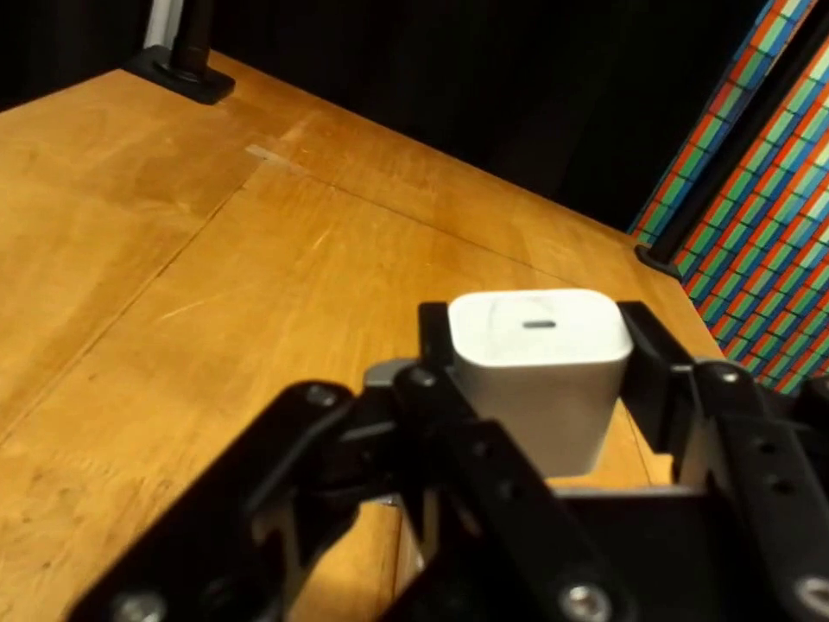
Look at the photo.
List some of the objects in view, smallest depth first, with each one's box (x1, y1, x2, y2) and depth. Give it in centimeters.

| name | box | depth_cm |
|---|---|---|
| black metal pole | [124, 0, 235, 105] | 58.0 |
| black curtain | [214, 0, 765, 228] | 73.0 |

